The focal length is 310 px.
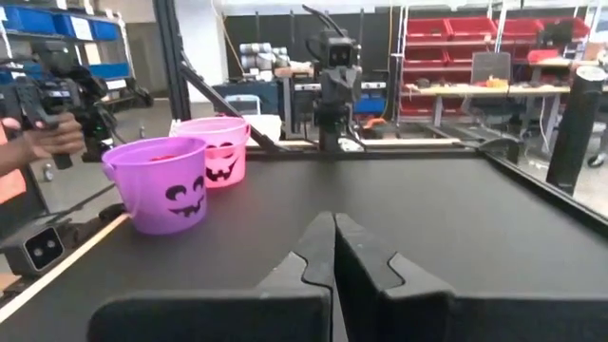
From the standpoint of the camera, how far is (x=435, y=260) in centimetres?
37.7

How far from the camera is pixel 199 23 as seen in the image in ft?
12.502

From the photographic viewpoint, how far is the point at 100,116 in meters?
0.746

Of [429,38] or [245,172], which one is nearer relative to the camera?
[245,172]

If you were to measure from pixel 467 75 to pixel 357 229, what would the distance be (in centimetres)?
431.5

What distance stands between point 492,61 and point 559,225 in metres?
3.581

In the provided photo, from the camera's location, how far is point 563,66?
130.02 inches

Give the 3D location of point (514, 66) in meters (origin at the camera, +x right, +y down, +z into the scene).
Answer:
(2.426, -1.248, 3.567)

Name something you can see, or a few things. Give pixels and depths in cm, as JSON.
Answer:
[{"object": "purple bucket", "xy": [167, 182], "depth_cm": 42.0}]

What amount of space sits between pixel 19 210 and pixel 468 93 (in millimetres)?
3971

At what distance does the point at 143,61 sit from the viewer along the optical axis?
181.04 inches

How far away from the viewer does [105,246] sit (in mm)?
422

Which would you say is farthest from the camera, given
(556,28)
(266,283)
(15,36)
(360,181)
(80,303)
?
(556,28)

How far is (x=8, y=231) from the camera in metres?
2.059

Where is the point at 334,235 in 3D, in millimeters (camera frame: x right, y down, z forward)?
(8, 17, 86)

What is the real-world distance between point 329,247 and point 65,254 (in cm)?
46.8

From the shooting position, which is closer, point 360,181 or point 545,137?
point 360,181

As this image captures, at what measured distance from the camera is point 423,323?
1.57 inches
